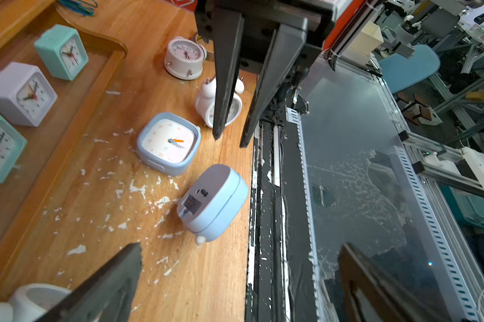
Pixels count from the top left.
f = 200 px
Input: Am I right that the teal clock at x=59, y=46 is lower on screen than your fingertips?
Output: No.
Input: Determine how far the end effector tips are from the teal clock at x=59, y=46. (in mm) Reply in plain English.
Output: Around 390 mm to the teal clock at x=59, y=46.
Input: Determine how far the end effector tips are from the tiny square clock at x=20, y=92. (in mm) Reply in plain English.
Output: Around 338 mm to the tiny square clock at x=20, y=92.
